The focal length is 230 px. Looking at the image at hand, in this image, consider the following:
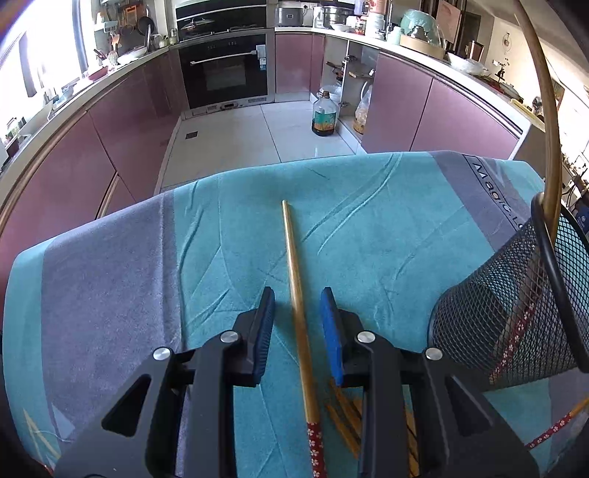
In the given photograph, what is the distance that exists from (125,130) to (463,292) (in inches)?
47.63

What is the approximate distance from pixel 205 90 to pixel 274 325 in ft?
7.156

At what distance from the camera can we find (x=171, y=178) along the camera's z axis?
1.280m

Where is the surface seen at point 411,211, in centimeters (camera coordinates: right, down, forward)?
(9.6, -2.1, 17.2)

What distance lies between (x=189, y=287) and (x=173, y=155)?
167.6cm

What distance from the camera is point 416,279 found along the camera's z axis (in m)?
0.140

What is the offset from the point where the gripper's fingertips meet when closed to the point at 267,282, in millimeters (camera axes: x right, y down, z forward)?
(-18, -7, 6)

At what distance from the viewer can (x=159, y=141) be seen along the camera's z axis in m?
1.201

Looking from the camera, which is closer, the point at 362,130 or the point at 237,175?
the point at 237,175

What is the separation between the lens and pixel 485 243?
0.520ft

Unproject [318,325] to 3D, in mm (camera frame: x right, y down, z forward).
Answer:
(12, 51, 123)

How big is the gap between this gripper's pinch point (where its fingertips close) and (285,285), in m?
0.010

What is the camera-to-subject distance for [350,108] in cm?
141.1

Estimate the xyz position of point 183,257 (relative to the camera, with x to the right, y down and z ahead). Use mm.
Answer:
(-76, 13, 139)

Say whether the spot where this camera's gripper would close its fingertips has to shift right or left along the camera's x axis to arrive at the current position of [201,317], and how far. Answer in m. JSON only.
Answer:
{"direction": "left", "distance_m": 0.056}

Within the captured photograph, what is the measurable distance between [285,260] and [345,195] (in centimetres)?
7.3

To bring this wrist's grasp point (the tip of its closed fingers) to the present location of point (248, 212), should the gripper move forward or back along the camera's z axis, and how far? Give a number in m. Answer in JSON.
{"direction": "forward", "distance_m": 0.030}

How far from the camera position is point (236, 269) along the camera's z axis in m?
0.139

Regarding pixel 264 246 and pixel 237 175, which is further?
pixel 237 175

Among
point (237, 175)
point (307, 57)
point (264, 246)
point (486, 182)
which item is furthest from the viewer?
point (307, 57)

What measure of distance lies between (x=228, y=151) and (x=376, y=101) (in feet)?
3.280

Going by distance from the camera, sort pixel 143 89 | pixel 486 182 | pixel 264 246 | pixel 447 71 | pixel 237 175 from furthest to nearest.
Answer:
pixel 143 89
pixel 447 71
pixel 486 182
pixel 237 175
pixel 264 246

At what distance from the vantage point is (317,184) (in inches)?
7.02

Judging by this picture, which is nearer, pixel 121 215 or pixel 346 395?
pixel 346 395

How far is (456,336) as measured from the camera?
0.295 ft

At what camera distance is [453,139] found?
59.6 cm

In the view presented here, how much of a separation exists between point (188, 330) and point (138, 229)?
8.8 centimetres
